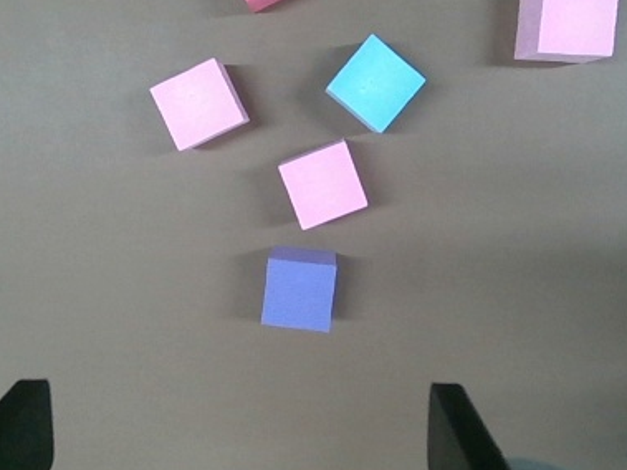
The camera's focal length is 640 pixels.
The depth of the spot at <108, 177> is 61.3 cm.
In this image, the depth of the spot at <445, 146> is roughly 60.8 cm.
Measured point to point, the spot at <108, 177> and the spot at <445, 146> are 32.6 cm apart.
